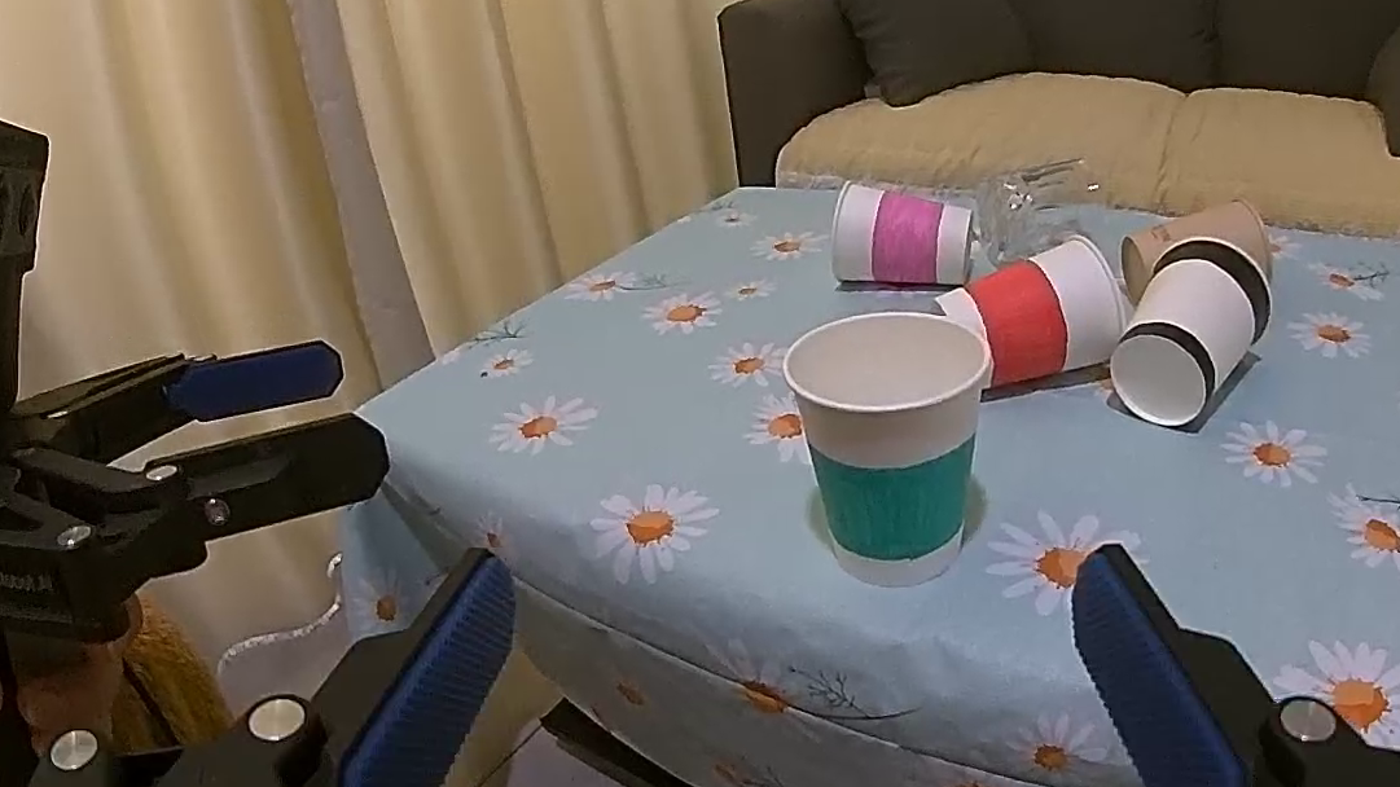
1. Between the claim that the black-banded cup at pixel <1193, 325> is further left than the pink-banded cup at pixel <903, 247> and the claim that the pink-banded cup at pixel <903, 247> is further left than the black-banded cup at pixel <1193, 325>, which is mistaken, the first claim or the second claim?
The first claim
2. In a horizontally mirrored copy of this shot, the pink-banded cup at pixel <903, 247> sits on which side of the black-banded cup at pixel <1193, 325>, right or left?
Right
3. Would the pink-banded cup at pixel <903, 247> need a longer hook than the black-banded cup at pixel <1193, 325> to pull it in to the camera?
Yes
